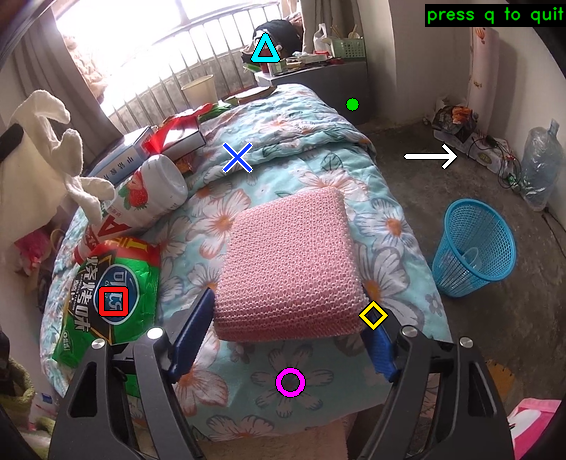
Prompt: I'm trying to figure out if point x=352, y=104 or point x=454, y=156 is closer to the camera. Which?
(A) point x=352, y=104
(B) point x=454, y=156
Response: B

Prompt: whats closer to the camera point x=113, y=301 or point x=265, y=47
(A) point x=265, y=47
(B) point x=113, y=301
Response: B

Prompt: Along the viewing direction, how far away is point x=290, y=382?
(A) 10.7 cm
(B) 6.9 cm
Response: A

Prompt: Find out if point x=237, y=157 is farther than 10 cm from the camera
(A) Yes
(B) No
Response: A

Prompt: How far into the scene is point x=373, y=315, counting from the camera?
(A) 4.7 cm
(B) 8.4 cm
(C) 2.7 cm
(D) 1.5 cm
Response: B

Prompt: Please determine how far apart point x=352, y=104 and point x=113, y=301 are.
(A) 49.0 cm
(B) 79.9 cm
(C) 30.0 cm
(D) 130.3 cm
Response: D

